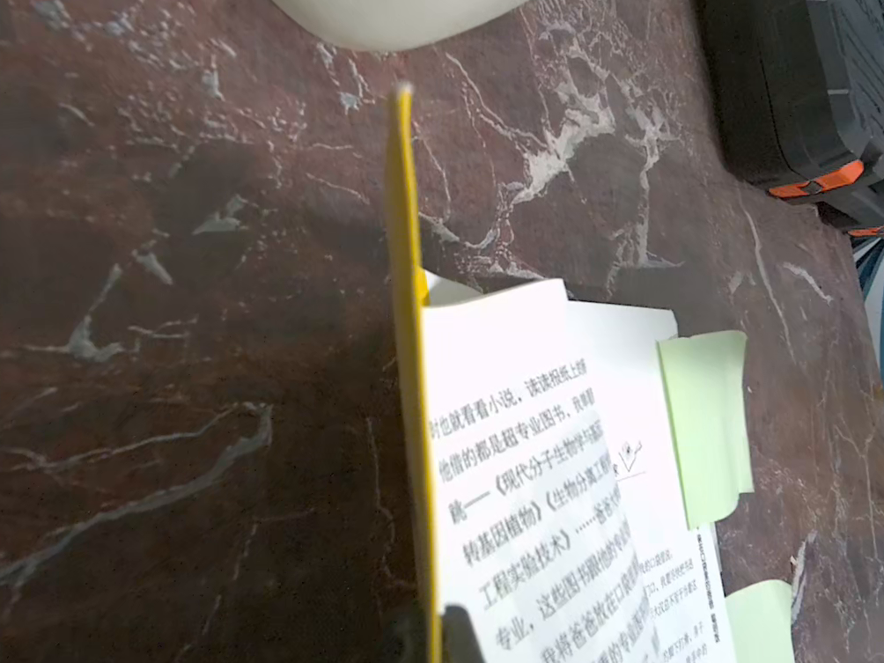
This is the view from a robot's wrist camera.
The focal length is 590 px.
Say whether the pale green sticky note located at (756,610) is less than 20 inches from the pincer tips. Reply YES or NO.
YES
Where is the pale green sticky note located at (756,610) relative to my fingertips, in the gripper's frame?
right 7.0 inches, then down 7.7 inches, then forward 5.8 inches
